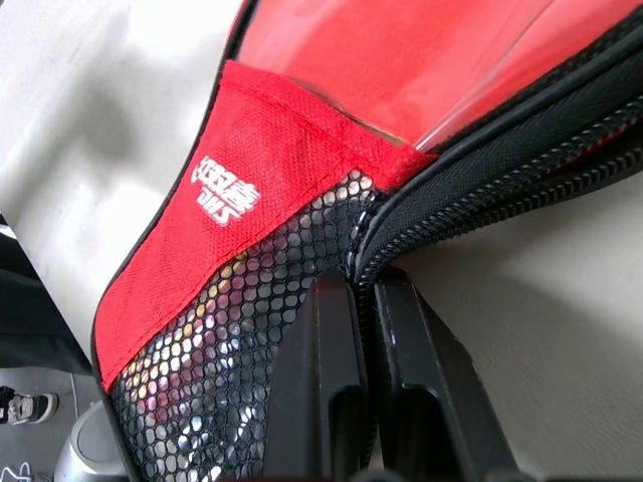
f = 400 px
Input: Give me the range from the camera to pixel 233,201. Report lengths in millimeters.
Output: about 111 millimeters
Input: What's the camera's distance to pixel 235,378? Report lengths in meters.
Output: about 0.102 meters
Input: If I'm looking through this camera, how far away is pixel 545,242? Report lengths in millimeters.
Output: about 88 millimeters
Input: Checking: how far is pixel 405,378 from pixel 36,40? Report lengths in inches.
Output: about 15.6 inches
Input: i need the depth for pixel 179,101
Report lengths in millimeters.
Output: about 196 millimeters
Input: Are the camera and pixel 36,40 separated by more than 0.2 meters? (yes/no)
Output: yes
